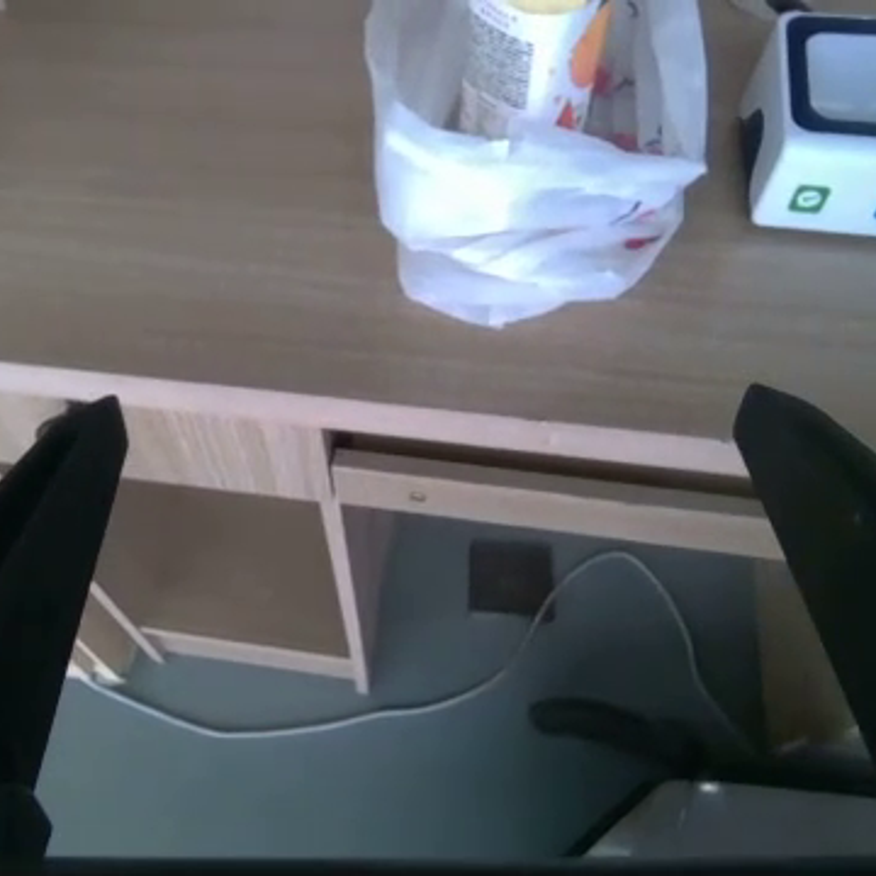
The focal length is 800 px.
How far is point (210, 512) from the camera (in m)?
1.025
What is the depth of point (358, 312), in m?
0.430
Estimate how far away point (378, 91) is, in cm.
40.0
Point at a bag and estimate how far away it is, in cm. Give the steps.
Location: (534, 217)
Endpoints: (375, 164), (704, 164)
Size in the image = 704 - 375 = 329 px
True size: about 15.8 cm
Depth = focal length * true size / size in the image = 800 * 15.8 / 329 = 38.4 cm
